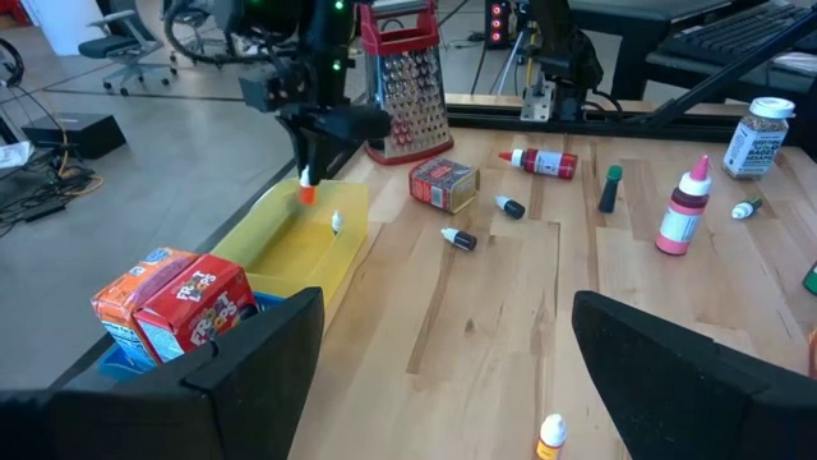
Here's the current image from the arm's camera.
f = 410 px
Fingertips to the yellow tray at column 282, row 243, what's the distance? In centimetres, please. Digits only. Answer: 41.2
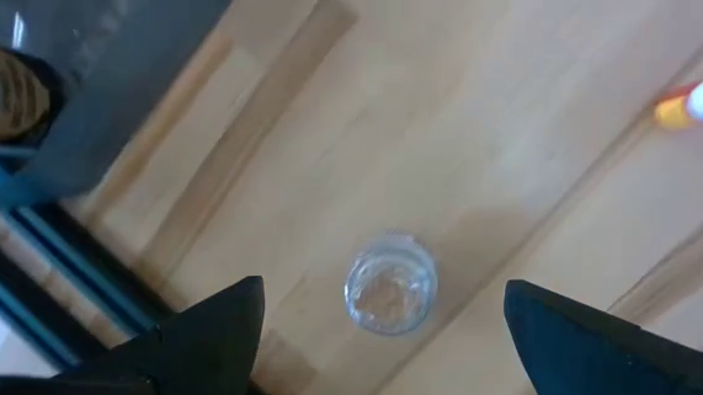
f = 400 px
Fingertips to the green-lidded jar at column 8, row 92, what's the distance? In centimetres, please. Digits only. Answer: 22.0
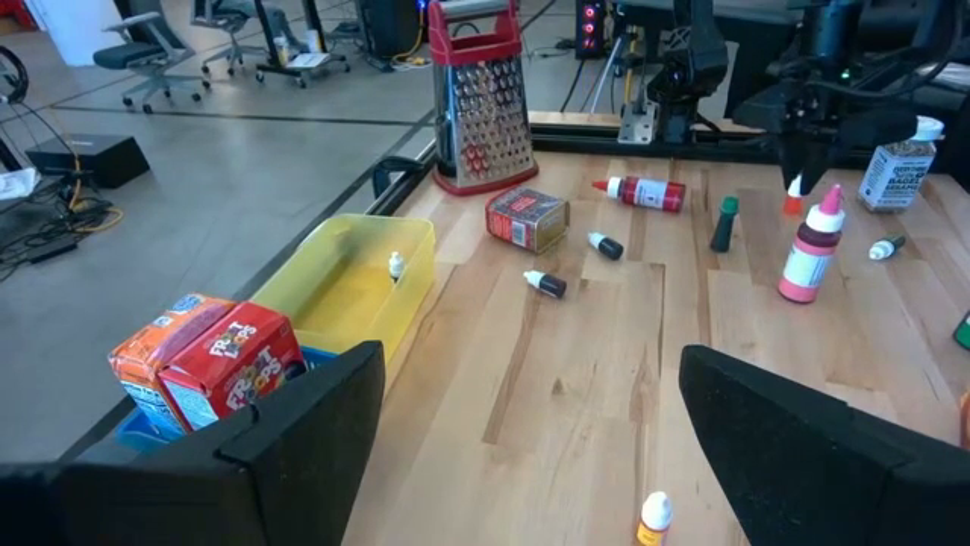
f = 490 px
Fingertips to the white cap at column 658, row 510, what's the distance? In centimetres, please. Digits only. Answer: 21.6
